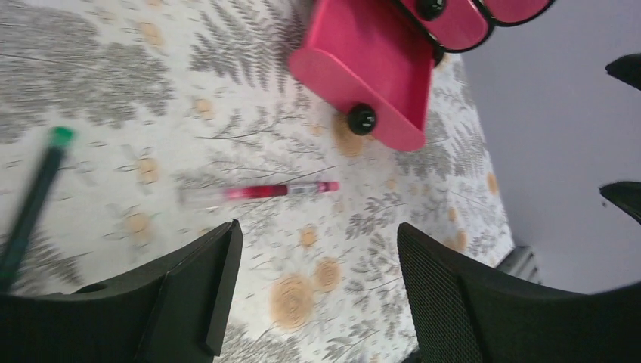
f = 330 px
Prompt: How far off is the green pen at pixel (60, 135) from the hand's fingertips?
Options: 15 mm | 69 mm | 32 mm | 146 mm
Response: 146 mm

Prompt: How far off are the gripper fingertips from the pink pen at pixel (205, 198)?
Options: 108 mm | 62 mm | 188 mm
Response: 108 mm

